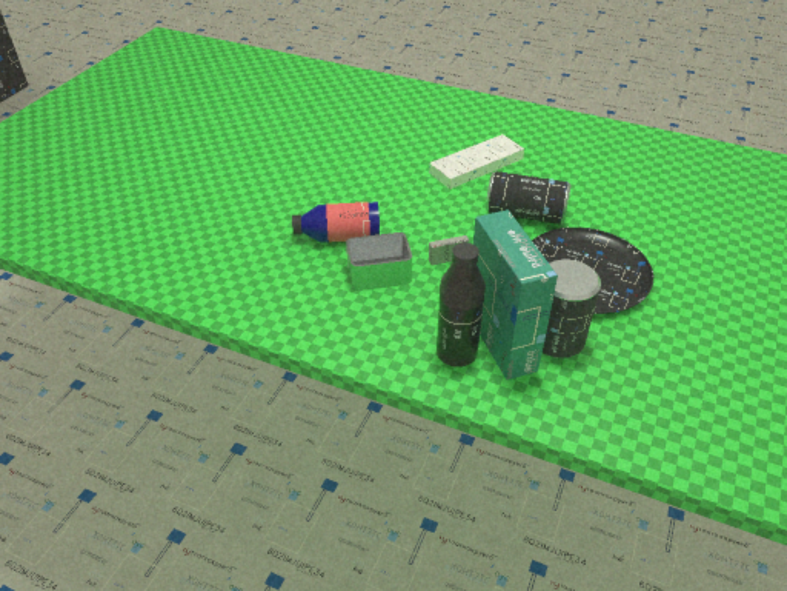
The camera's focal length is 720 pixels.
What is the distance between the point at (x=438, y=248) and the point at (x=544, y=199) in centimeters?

approximately 18.7 centimetres

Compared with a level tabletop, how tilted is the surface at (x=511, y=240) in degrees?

approximately 0 degrees

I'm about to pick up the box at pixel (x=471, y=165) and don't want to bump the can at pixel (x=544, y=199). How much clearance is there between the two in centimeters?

approximately 5.8 centimetres

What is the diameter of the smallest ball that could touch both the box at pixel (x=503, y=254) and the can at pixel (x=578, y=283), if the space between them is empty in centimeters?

approximately 1.2 centimetres

